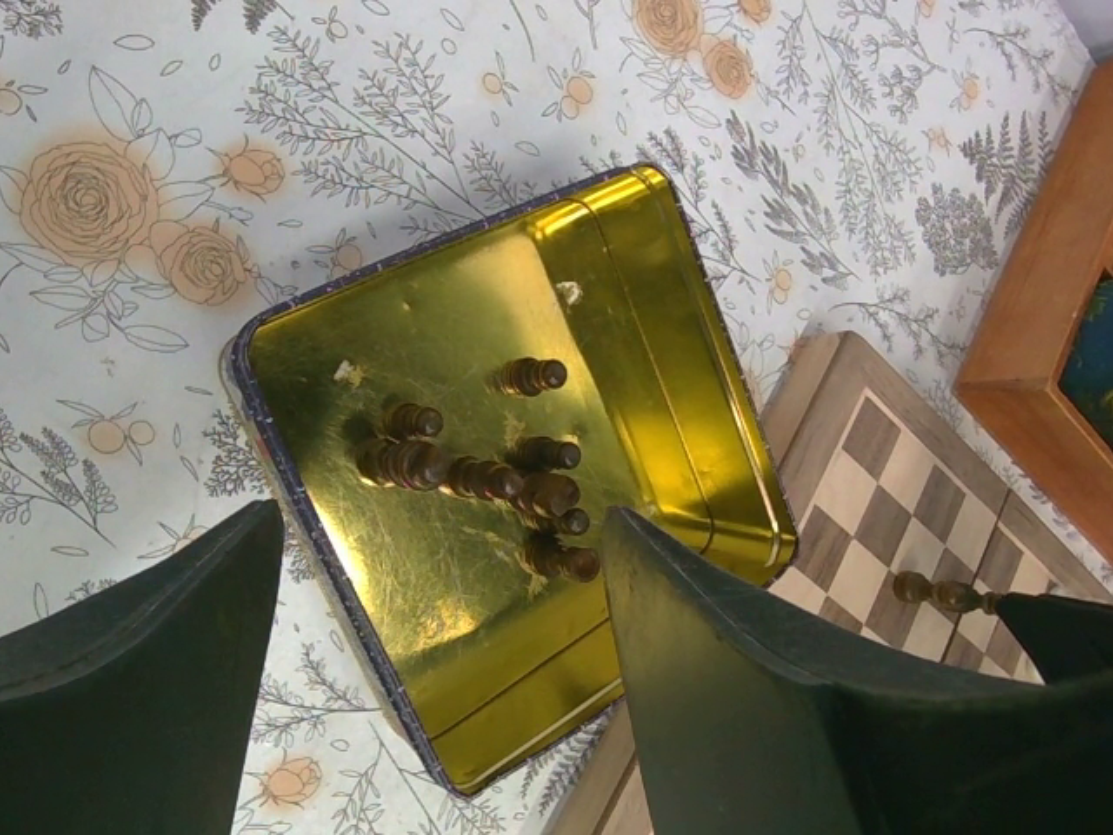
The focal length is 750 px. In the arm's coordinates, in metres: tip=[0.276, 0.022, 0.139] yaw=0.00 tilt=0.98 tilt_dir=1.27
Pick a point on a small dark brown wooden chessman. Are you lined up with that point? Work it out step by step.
Small dark brown wooden chessman: pixel (531, 374)
Where the gripper would land if lowered straight down: (305, 491)
Offset right in the picture ~ 0.084 m
Offset up in the picture ~ 0.044 m
Picture right, in the arm's axes = (cos(yaw), sin(yaw)) = (cos(0.00), sin(0.00)) = (1.000, 0.000)
Picture up, in the arm's axes = (-sin(yaw), cos(yaw)) = (0.000, 1.000)
Move = offset right * picture right + offset up * picture up = 0.084 * (1.000, 0.000) + 0.044 * (0.000, 1.000) = (0.084, 0.044) m
Target = tip + move = (0.276, 0.022) + (0.084, 0.044) = (0.360, 0.066) m
Distance to move = sqrt(0.084**2 + 0.044**2) = 0.095 m
Lined up (within 0.02 m)? 0.095 >= 0.02, so no
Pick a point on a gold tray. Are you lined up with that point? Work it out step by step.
Gold tray: pixel (567, 282)
Where the gripper would land if lowered straight down: (305, 491)
Offset right in the picture ~ 0.107 m
Offset up in the picture ~ 0.085 m
Picture right, in the arm's axes = (cos(yaw), sin(yaw)) = (cos(0.00), sin(0.00)) = (1.000, 0.000)
Picture up, in the arm's axes = (-sin(yaw), cos(yaw)) = (0.000, 1.000)
Move = offset right * picture right + offset up * picture up = 0.107 * (1.000, 0.000) + 0.085 * (0.000, 1.000) = (0.107, 0.085) m
Target = tip + move = (0.276, 0.022) + (0.107, 0.085) = (0.383, 0.107) m
Distance to move = sqrt(0.107**2 + 0.085**2) = 0.137 m
Lined up (within 0.02 m)? 0.137 >= 0.02, so no
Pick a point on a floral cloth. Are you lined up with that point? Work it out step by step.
Floral cloth: pixel (39, 181)
Where the gripper would land if lowered straight down: (305, 491)
Offset right in the picture ~ -0.087 m
Offset up in the picture ~ 0.101 m
Picture right, in the arm's axes = (cos(yaw), sin(yaw)) = (cos(0.00), sin(0.00)) = (1.000, 0.000)
Picture up, in the arm's axes = (-sin(yaw), cos(yaw)) = (0.000, 1.000)
Move = offset right * picture right + offset up * picture up = -0.087 * (1.000, 0.000) + 0.101 * (0.000, 1.000) = (-0.087, 0.101) m
Target = tip + move = (0.276, 0.022) + (-0.087, 0.101) = (0.189, 0.123) m
Distance to move = sqrt((-0.087)**2 + 0.101**2) = 0.133 m
Lined up (within 0.02 m)? 0.133 >= 0.02, so no
